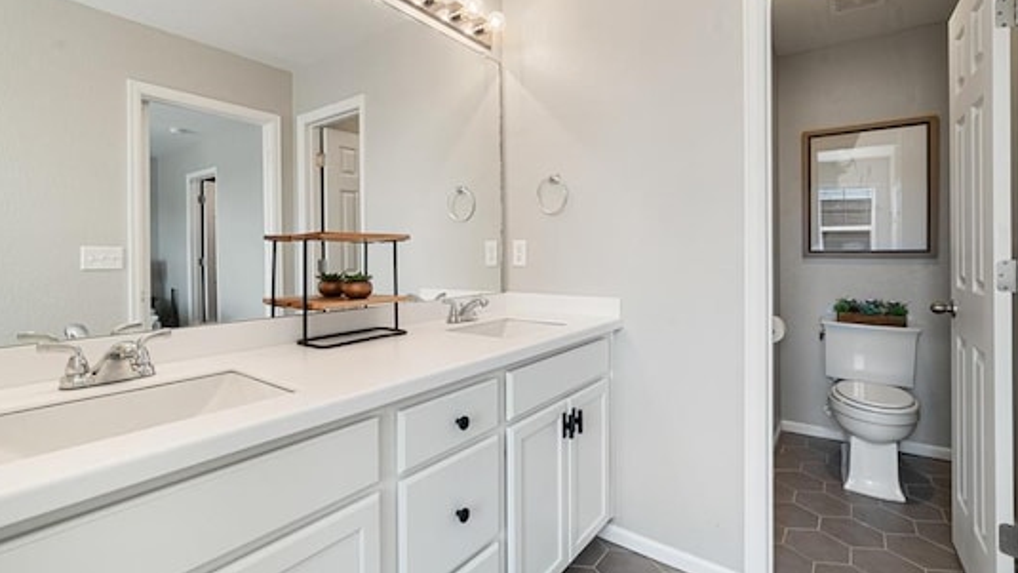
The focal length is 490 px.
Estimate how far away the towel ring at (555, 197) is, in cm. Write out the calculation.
Edges: (552, 174), (552, 216)
Real size ≈ 18.1 cm
Size in the image = 216 - 174 = 42 px
Depth = focal length * real size / size in the image = 490 * 18.1 / 42 = 211.2 cm
